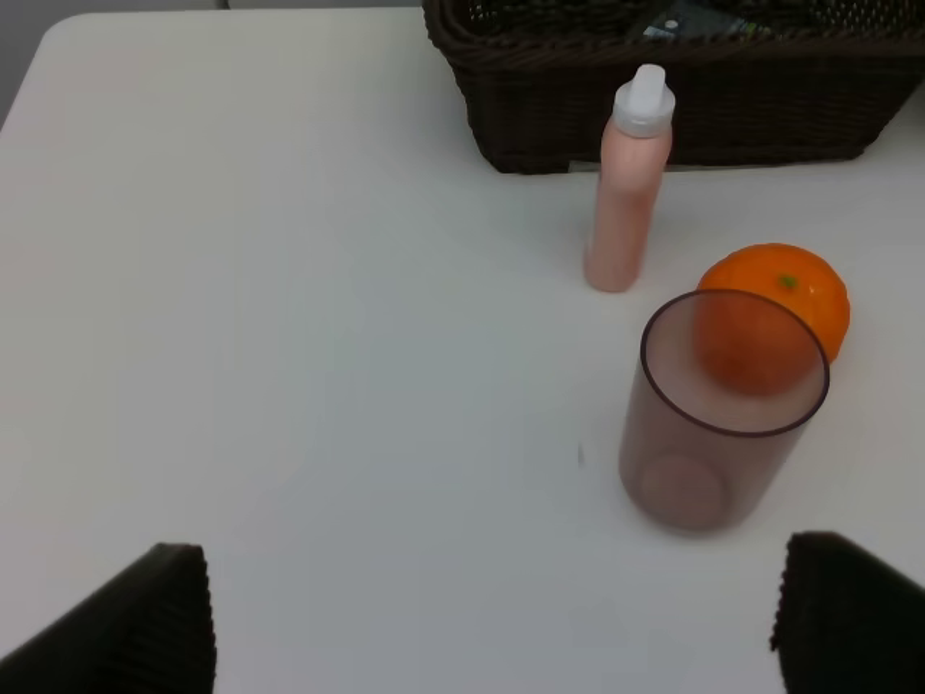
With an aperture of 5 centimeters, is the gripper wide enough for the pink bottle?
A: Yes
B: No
A
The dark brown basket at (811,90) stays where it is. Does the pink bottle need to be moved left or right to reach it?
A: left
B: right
B
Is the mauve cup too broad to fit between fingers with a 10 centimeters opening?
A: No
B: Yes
A
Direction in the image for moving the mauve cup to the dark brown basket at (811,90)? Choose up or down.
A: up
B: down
A
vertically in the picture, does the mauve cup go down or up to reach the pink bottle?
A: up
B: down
A
